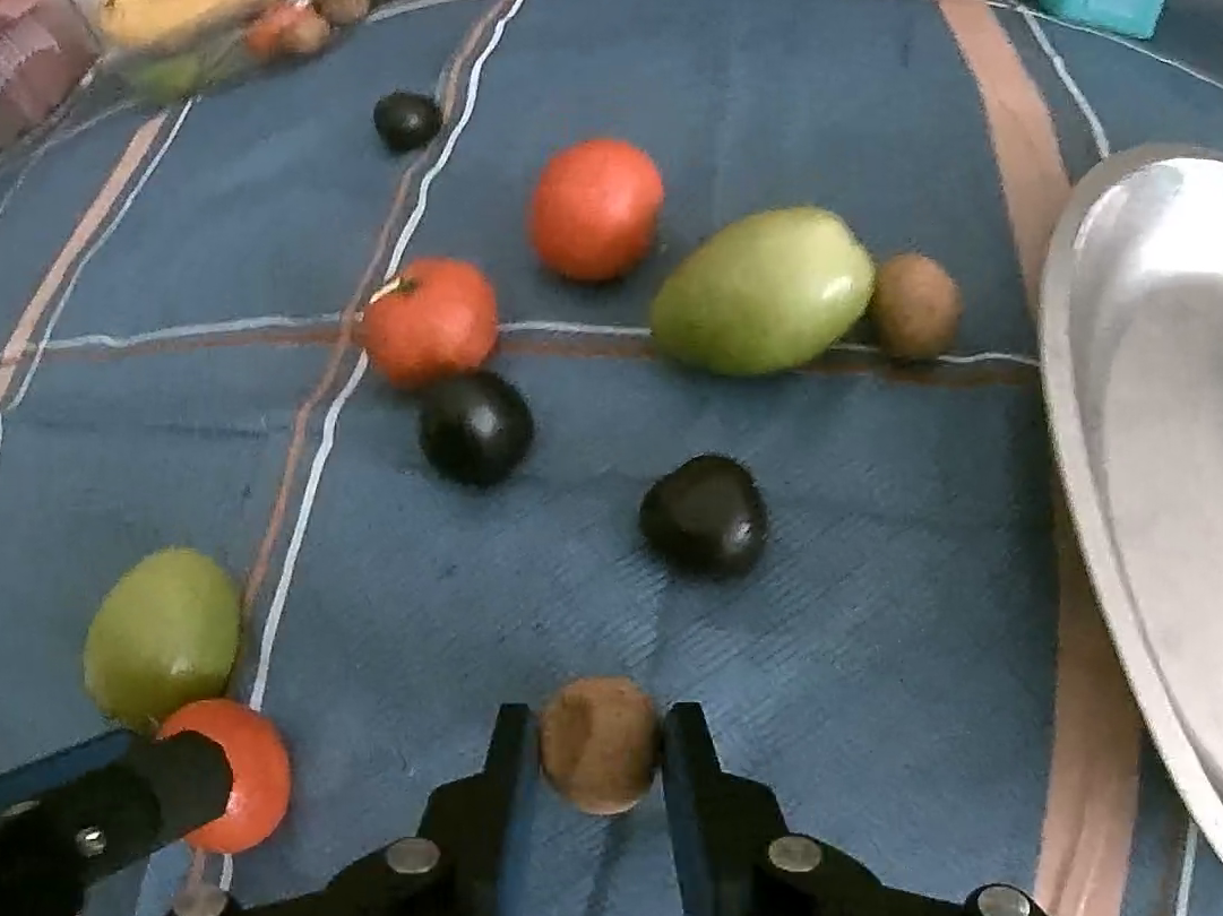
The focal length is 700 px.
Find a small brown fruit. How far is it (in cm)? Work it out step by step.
Location: (597, 731)
Edges: (600, 677), (600, 814)
Size in pixels = 814 - 677 = 137 px
True size ≈ 2.5 cm
Distance from the camera = focal length × true size / size in pixels = 700 × 2.5 / 137 = 12.8 cm
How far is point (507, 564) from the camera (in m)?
0.162
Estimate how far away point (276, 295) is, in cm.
21.1
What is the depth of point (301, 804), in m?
0.151
